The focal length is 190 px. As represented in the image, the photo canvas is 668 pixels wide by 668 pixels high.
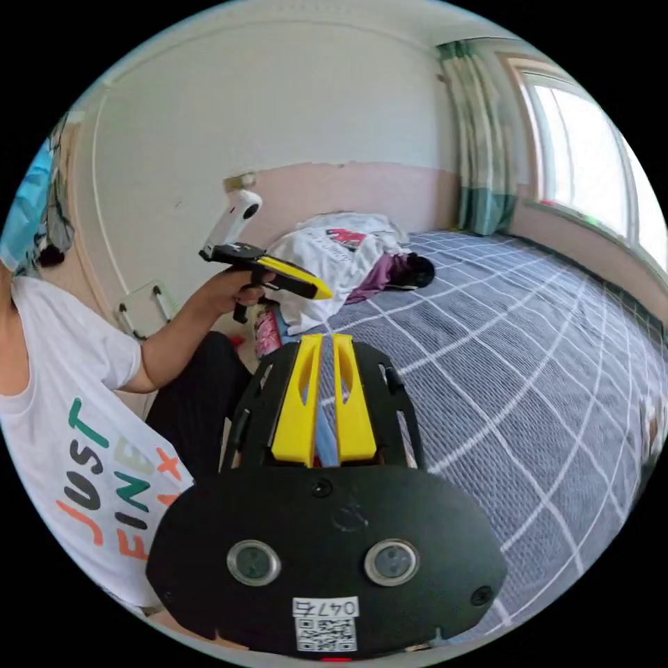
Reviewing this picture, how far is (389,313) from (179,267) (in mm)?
1373

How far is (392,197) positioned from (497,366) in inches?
58.75

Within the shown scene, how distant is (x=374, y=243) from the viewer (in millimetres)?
653

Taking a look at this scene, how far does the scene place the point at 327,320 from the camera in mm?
508

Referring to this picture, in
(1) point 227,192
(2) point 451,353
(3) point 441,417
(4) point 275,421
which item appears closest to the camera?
(4) point 275,421

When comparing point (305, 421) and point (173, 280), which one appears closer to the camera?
point (305, 421)

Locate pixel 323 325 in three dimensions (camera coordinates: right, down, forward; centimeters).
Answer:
(-3.3, -3.6, 50.2)

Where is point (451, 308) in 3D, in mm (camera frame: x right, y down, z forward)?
(348, -93, 525)

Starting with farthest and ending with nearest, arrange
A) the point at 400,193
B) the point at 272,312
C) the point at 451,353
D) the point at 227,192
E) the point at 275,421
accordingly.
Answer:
the point at 400,193
the point at 227,192
the point at 272,312
the point at 451,353
the point at 275,421

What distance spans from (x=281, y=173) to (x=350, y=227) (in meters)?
0.614

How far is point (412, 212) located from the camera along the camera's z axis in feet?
4.536

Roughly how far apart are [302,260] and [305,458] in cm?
59.8

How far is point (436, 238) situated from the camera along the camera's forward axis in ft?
4.069

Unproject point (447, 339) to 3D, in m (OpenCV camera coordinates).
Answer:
(0.273, 0.001, 0.431)

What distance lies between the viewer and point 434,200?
1.371 m

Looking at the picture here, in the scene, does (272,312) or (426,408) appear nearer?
(426,408)

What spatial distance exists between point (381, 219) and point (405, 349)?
36.81 inches

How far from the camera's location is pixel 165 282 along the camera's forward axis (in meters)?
1.023

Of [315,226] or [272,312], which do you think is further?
[315,226]

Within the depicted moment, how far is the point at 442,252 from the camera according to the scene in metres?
0.967

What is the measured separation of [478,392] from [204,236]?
151.7cm

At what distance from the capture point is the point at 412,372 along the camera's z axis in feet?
1.217

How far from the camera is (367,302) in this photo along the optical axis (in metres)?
0.596
